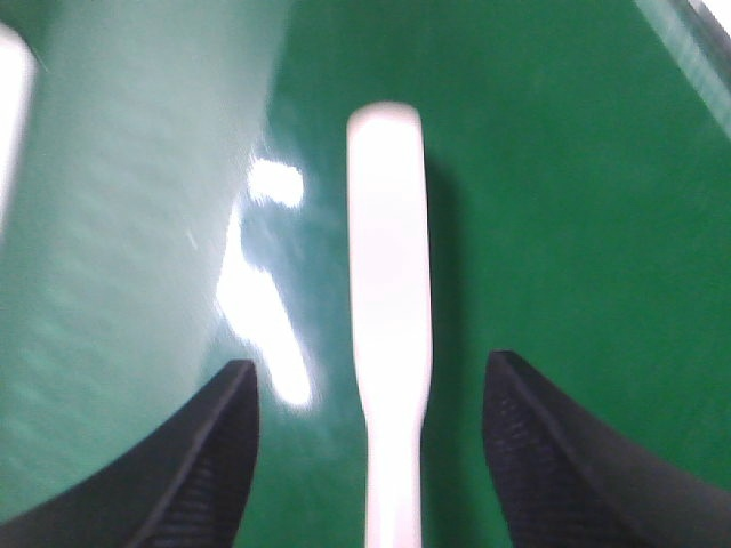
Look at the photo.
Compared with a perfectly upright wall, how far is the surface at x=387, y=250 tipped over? 82 degrees.
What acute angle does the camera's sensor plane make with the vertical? 78 degrees.
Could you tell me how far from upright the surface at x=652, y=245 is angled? 90 degrees.
